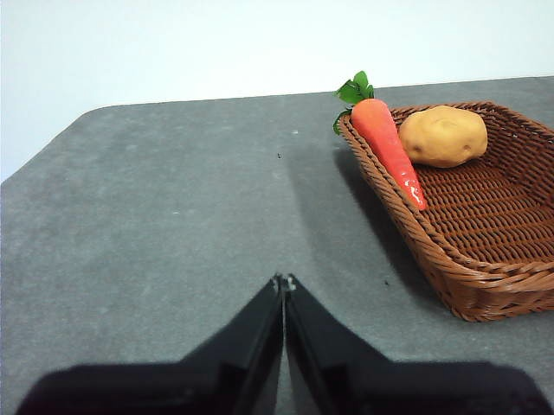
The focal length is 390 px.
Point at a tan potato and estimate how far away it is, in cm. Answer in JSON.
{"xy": [443, 136], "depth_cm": 39.5}
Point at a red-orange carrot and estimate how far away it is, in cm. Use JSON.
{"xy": [374, 124], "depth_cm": 39.7}
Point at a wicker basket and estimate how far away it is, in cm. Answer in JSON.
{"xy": [479, 242], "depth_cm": 31.8}
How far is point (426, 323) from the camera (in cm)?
26.3
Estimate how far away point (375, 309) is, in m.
0.276
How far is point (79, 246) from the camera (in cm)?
35.1
